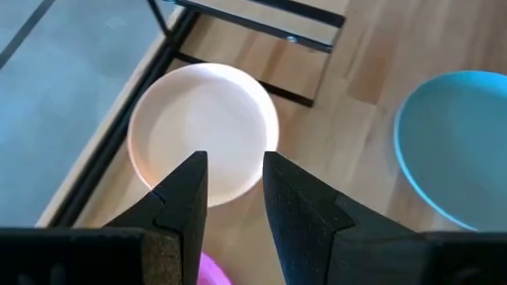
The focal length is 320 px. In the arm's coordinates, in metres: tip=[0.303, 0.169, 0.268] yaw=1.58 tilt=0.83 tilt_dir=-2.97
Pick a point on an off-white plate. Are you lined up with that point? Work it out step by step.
Off-white plate: pixel (204, 111)
Spot straight below the gripper: (263, 240)
Error right in the picture ≈ -0.067 m
Error up in the picture ≈ 0.161 m
Picture right, in the arm's axes = (cos(yaw), sin(yaw)) = (cos(1.58), sin(1.58)) = (-0.009, 1.000)
Picture up, in the arm's axes = (-sin(yaw), cos(yaw)) = (-1.000, -0.009)
Move = error right × picture right + error up × picture up = -0.067 × (-0.009, 1.000) + 0.161 × (-1.000, -0.009) = (-0.160, -0.068) m
Target = tip + move = (0.303, 0.169) + (-0.160, -0.068) = (0.143, 0.101) m
Distance to move = √((-0.160)² + (-0.068)²) = 0.174 m
Lined up (within 0.02 m)? 0.174 ≥ 0.02, so no
